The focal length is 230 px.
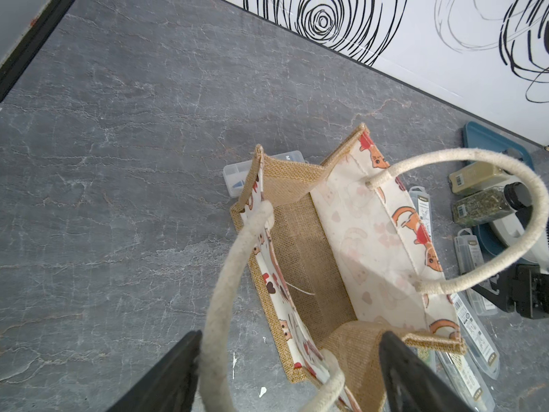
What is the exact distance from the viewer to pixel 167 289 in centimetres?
27.8

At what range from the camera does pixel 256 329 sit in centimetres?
28.7

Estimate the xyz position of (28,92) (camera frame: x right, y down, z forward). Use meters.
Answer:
(-0.300, -0.130, 0.309)

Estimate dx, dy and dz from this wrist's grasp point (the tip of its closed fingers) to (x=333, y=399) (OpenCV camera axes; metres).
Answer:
(0.029, 0.057, 0.041)

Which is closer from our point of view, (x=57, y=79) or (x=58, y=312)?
(x=58, y=312)

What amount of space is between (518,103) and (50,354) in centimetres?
95.9

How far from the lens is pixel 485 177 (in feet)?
1.267

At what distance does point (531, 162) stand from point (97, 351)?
898mm

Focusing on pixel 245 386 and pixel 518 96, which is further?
pixel 518 96

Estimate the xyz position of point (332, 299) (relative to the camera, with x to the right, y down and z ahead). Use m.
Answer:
(0.081, 0.122, 0.313)

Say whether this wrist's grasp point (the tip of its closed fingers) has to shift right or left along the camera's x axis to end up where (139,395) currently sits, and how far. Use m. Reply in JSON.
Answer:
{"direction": "left", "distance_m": 0.043}

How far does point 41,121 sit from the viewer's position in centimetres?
30.2

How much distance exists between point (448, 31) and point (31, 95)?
0.696m

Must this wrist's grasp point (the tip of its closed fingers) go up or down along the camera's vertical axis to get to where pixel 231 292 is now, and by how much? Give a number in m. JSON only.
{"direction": "up", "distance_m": 0.017}

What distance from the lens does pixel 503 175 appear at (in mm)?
372

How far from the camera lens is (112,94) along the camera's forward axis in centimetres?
33.4

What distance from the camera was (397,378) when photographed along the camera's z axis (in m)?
0.076

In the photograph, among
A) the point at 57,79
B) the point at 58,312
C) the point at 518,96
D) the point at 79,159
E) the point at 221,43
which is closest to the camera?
the point at 58,312

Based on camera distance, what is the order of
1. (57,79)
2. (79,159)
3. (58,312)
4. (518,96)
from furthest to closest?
(518,96) > (57,79) > (79,159) > (58,312)

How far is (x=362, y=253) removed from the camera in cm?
29.3

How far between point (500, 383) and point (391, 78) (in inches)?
23.00

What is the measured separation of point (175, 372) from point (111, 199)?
27.9 centimetres

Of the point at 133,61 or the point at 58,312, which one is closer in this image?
the point at 58,312

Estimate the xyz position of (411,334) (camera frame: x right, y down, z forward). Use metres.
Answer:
(0.125, 0.109, 0.199)

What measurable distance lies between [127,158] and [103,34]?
0.635 ft

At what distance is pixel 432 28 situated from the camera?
1.472ft

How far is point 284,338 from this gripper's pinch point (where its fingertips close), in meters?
0.218
